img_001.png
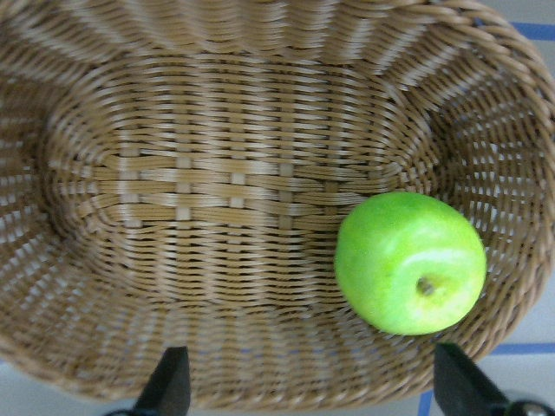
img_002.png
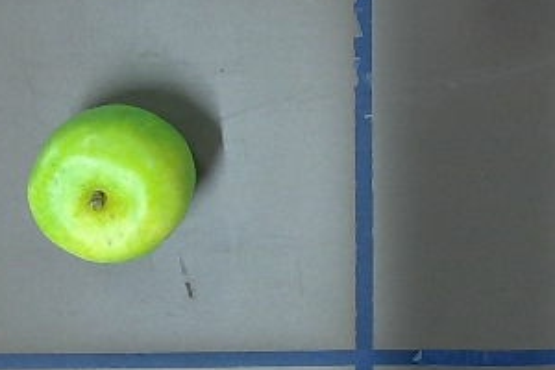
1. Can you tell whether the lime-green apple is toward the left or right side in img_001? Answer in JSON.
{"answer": "right"}
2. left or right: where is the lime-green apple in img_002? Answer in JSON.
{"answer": "left"}
